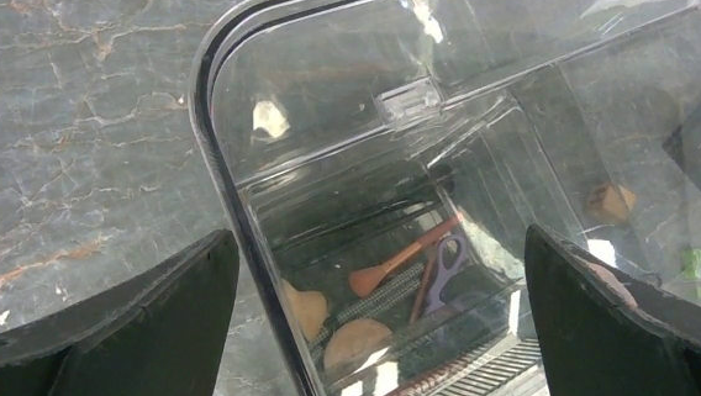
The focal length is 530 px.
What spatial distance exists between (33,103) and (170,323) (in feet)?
1.32

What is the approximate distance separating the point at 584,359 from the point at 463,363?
12.00 inches

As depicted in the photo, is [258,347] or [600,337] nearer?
[600,337]

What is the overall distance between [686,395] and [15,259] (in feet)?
1.47

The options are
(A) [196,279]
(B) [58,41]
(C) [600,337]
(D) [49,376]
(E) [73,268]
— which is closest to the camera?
(D) [49,376]

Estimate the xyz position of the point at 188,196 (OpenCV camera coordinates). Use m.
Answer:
(-0.131, -0.001, 0.442)

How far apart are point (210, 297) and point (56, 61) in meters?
0.40

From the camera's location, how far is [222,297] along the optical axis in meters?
0.14

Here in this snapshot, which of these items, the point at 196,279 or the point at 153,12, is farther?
the point at 153,12

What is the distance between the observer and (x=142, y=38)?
45.7 centimetres

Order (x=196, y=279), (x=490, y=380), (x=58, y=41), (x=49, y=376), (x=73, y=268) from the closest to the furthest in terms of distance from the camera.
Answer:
(x=49, y=376) < (x=196, y=279) < (x=490, y=380) < (x=73, y=268) < (x=58, y=41)

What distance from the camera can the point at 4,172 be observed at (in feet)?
1.37

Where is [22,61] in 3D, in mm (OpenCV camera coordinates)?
(-260, -109, 434)

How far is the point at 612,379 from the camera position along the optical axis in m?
0.09

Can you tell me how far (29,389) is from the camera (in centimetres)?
6.5

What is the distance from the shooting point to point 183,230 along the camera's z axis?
436 millimetres

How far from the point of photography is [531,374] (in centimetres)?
39.4

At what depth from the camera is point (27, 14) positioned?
0.44 meters

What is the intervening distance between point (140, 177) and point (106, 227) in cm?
4.6

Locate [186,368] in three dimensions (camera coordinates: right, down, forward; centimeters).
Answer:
(-3.3, 3.5, 11.3)

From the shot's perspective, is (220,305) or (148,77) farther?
(148,77)

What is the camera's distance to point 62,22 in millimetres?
446

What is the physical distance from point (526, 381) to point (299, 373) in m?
0.29
